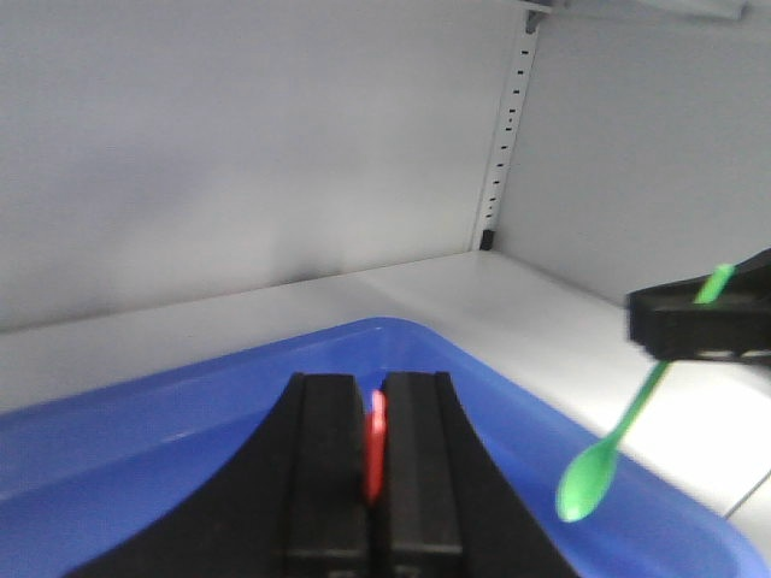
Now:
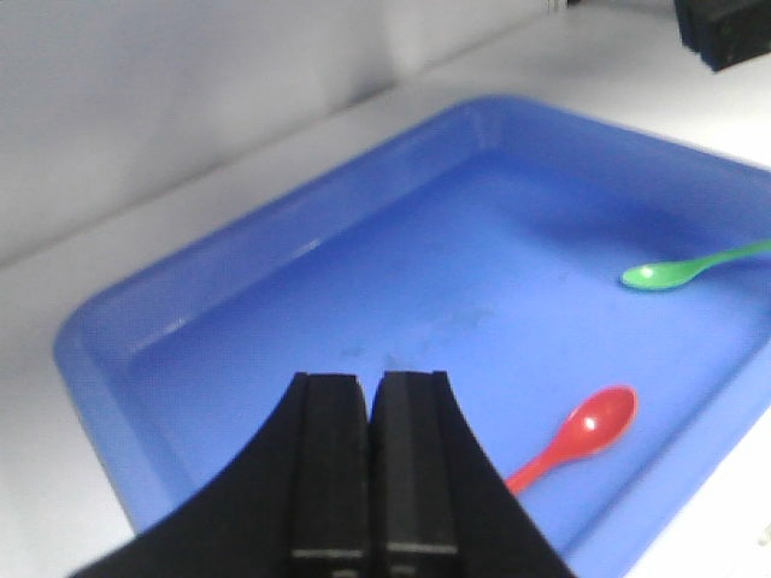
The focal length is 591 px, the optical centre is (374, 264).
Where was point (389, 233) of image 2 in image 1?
hidden
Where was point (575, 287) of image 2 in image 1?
hidden
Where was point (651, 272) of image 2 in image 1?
hidden
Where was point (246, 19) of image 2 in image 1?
[187, 186]
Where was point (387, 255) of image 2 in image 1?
hidden
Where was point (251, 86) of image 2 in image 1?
[171, 246]
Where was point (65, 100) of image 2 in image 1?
out of view
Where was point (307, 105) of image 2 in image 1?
[222, 277]
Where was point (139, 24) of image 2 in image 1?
[76, 162]
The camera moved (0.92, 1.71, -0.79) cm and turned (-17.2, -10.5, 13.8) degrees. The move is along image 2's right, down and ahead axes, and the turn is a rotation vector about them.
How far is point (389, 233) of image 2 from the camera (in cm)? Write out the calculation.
Same point in image 1: hidden, so can't triangulate
Depth ≈ 35.8 cm
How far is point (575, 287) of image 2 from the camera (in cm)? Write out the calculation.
Same point in image 1: hidden, so can't triangulate
Depth ≈ 29.6 cm
